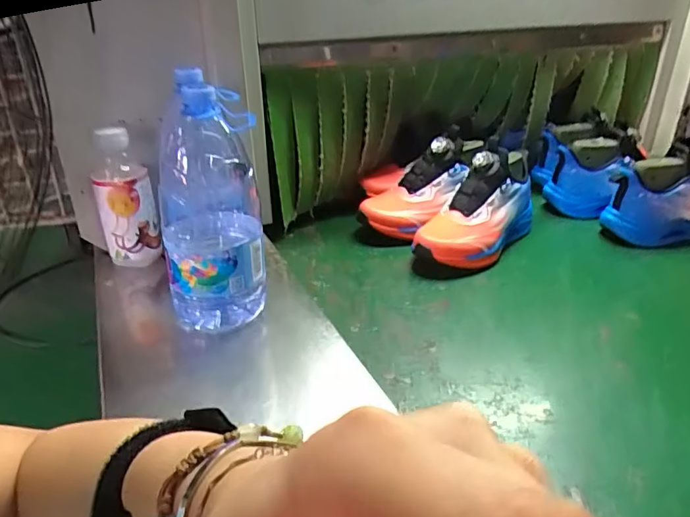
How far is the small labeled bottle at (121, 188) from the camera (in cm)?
66.5
